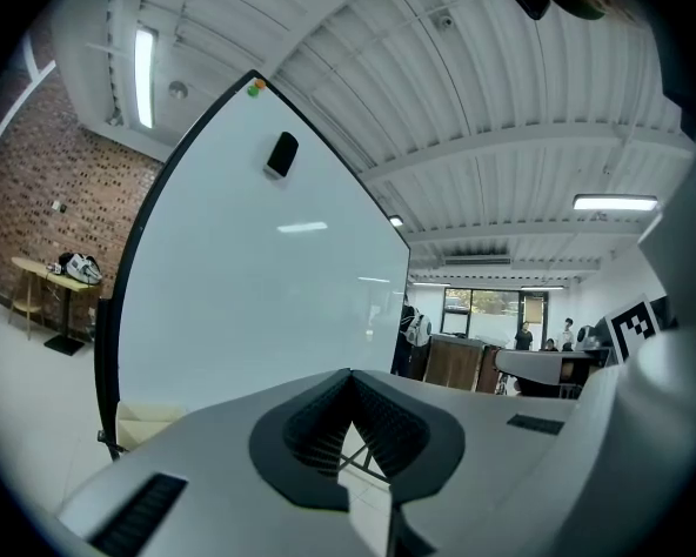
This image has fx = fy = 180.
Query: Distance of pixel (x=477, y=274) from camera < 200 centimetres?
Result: no
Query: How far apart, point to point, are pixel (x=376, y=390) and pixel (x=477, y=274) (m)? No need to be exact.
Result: 4.82 metres
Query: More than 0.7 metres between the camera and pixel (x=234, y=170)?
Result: no
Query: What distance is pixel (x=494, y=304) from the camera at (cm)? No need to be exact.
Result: 389 centimetres
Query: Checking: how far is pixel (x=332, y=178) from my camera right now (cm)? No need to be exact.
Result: 53 centimetres
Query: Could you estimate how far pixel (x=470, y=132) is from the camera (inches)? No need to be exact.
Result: 46 inches
